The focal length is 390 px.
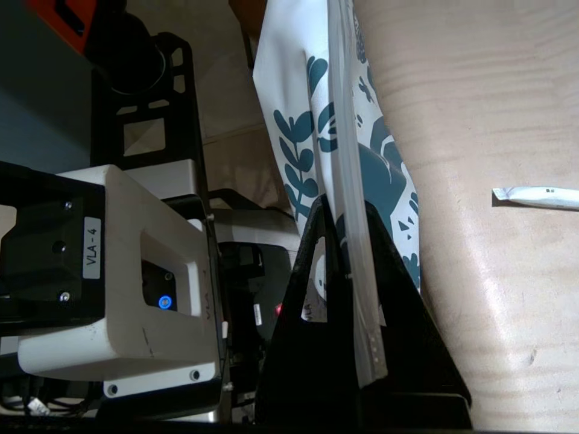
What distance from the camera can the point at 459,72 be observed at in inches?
12.21

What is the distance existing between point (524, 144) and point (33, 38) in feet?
3.285

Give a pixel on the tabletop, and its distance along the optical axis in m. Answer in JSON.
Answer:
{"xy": [524, 301], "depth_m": 0.251}

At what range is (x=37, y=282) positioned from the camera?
24.0cm

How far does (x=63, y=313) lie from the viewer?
0.230 m

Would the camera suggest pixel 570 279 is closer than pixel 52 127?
Yes

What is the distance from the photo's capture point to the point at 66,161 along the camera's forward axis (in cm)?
114.5

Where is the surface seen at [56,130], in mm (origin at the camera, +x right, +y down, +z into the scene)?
(-588, -220, 1013)

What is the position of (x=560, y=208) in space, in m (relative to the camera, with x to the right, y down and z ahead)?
(0.191, -0.006, 0.265)

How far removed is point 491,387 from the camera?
0.245 metres

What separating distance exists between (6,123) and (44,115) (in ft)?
0.276

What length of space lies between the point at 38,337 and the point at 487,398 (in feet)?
0.930

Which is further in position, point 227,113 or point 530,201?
point 227,113

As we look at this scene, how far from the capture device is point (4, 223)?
132.4 cm

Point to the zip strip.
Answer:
(352,240)

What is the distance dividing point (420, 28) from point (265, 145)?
2.750ft

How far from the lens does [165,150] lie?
543 mm

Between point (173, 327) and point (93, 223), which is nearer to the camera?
point (93, 223)

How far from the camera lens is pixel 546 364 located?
9.38 inches
